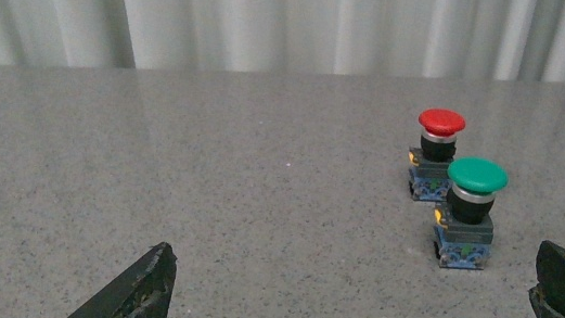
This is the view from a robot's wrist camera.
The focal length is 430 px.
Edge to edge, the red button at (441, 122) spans 0.035 meters.
